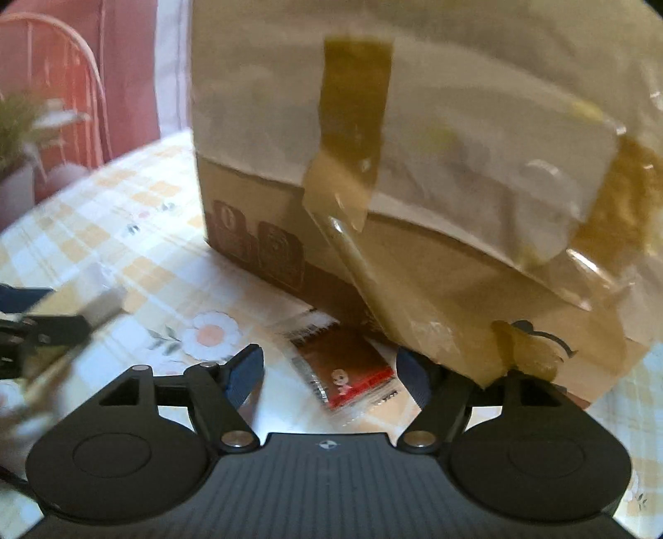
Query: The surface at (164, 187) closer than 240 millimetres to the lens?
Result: No.
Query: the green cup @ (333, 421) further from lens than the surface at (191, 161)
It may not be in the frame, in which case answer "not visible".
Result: not visible
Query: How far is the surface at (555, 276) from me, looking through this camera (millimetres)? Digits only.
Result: 94
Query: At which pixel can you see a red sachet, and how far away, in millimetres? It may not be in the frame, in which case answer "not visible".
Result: (346, 369), 167 millimetres
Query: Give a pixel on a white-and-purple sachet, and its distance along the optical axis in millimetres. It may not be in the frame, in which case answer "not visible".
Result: not visible
